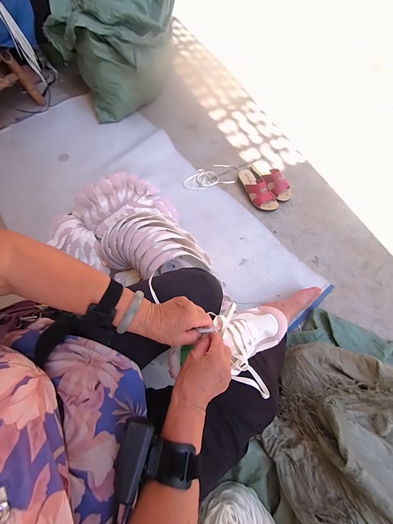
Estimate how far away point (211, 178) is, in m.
0.950
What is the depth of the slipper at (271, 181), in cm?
92.7
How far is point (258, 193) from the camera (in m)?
0.859
